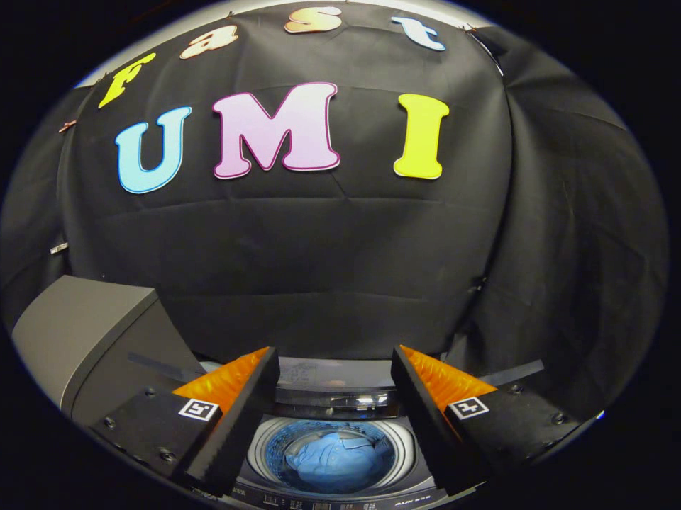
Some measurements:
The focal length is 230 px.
**Question:** how far away is the point at (x=319, y=194) from the camera in this shot
**Answer:** ~65 cm.

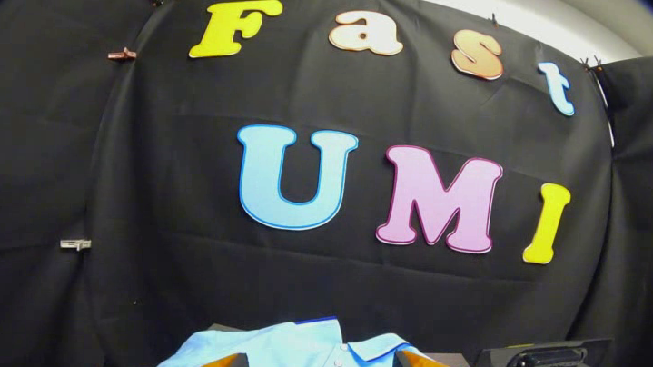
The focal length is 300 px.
**Question:** how far away is the point at (x=476, y=46) from the camera in this shot
**Answer:** ~92 cm.

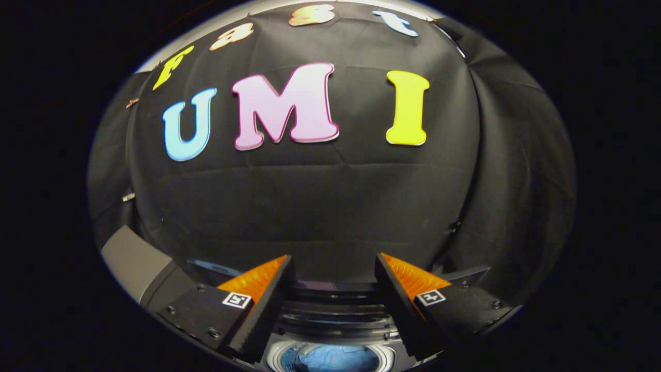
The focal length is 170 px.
**Question:** how far away is the point at (x=190, y=191) from the camera in this shot
**Answer:** ~55 cm.

